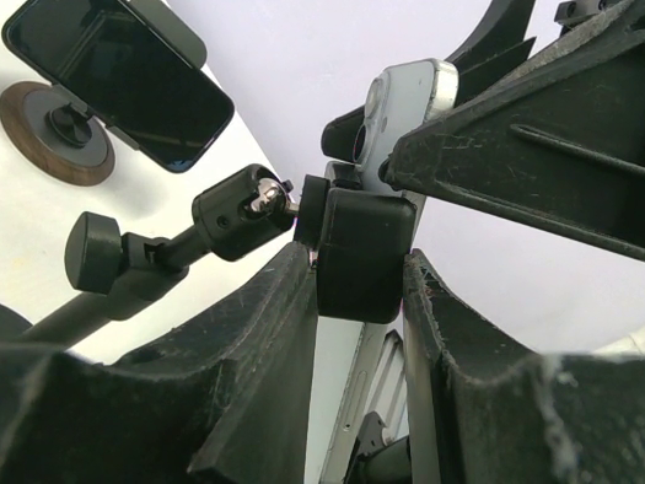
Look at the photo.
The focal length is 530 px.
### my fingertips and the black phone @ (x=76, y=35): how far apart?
304mm

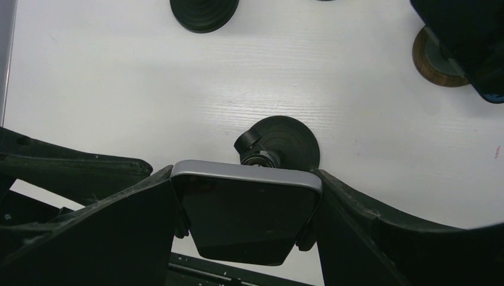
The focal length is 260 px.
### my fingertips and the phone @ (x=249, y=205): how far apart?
33mm

